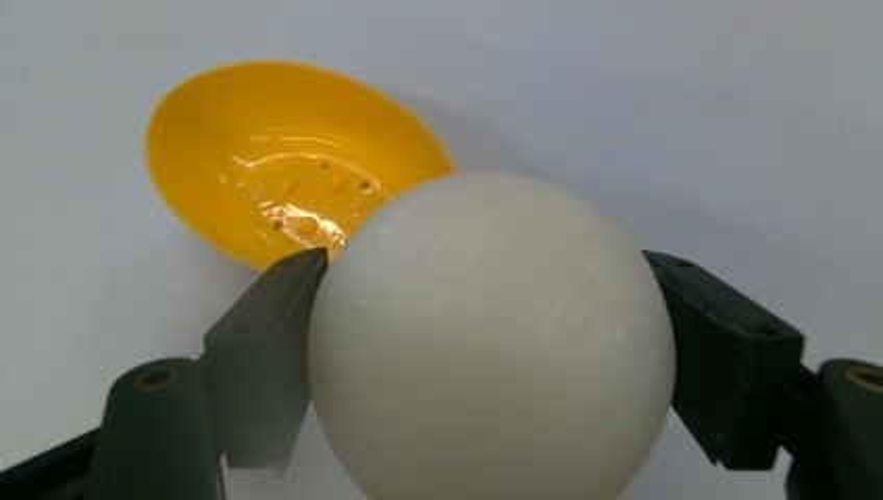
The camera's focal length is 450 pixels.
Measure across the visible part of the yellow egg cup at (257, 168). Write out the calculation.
True span ≈ 8.1 cm
Endpoints: (184, 221), (370, 90)
Apparent span = √((370 − 184)² + (221 − 90)²) = 228 px
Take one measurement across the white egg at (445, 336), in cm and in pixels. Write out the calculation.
True span ≈ 6.3 cm
Endpoints: (311, 336), (671, 336)
Apparent span = 671 − 311 = 360 px
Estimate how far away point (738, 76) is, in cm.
20.9
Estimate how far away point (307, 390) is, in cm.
8.2
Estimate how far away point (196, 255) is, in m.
0.207
